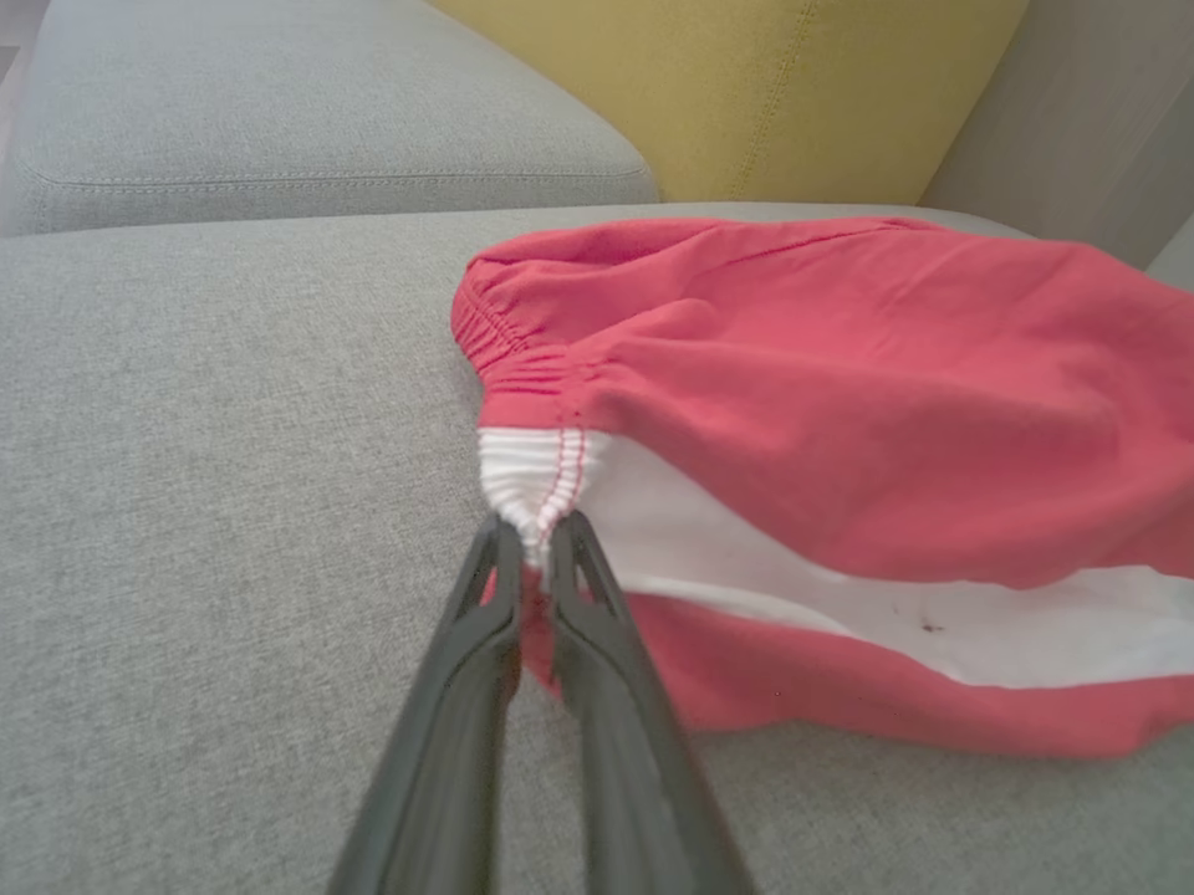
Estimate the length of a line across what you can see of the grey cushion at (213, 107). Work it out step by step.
Real span ≈ 49.8 cm
Opposite edges: (19, 118), (562, 90)
Apparent span = √((562 - 19)² + (118 - 90)²) = 544 px
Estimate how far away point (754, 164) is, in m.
0.564
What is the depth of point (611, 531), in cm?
11.5
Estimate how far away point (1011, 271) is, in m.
0.187
